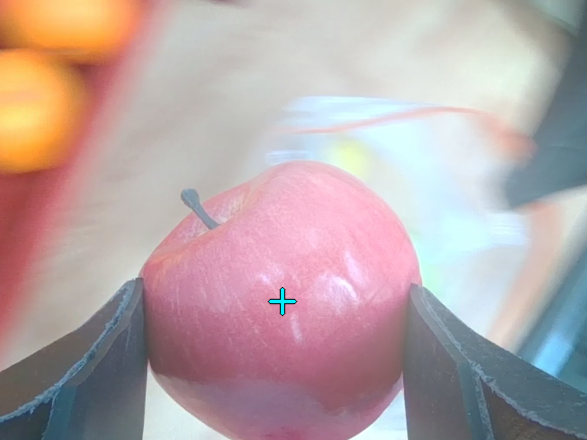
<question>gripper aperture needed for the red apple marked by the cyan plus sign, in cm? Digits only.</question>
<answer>6.8</answer>
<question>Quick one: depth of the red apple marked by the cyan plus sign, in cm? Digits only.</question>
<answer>12.0</answer>
